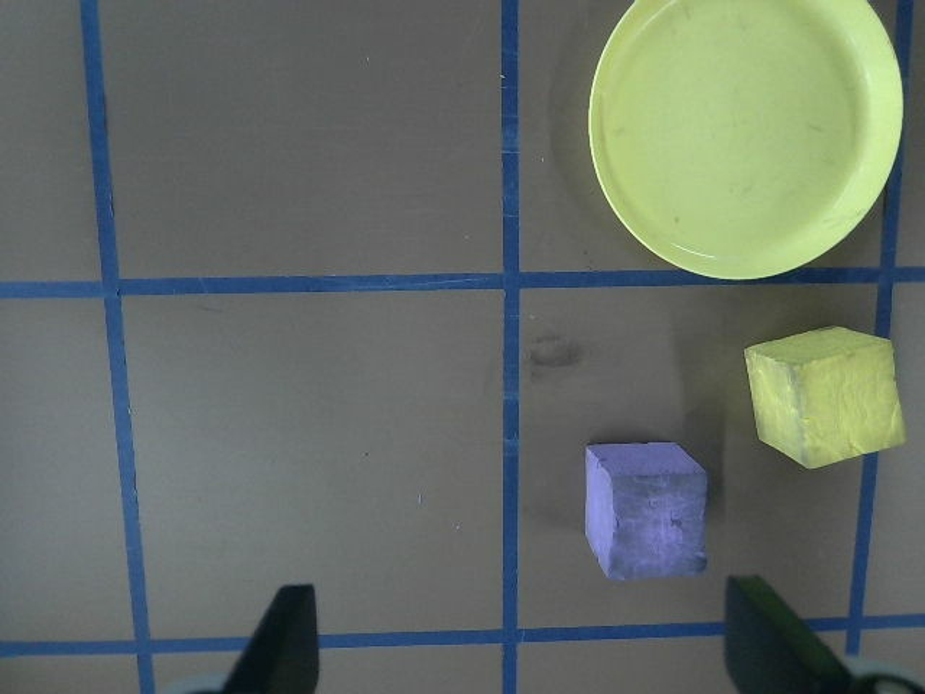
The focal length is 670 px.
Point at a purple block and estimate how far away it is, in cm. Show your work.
Position in the image: (648, 508)
Edge pixels: (646, 444), (646, 577)
Apparent span = 577 - 444 = 133 px
Real span: about 7.9 cm
Depth = focal length * real span / apparent span = 670 * 7.9 / 133 = 39.8 cm
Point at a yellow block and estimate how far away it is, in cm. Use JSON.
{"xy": [825, 395], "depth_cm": 36.9}
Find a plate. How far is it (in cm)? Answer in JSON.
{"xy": [742, 132], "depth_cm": 40.1}
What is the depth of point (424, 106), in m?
0.394
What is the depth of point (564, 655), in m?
0.455
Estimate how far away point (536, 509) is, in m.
0.437
